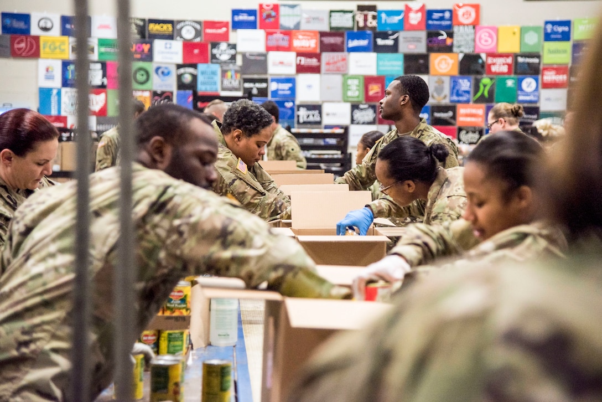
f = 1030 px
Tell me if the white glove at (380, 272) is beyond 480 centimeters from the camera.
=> no
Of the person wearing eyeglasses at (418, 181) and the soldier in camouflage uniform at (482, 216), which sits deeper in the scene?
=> person wearing eyeglasses
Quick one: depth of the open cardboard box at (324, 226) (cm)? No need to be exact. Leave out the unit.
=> 406
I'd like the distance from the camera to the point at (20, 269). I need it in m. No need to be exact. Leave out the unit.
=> 2.41
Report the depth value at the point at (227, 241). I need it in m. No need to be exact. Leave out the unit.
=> 2.31
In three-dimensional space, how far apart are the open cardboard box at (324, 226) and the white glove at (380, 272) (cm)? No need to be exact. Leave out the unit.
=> 156
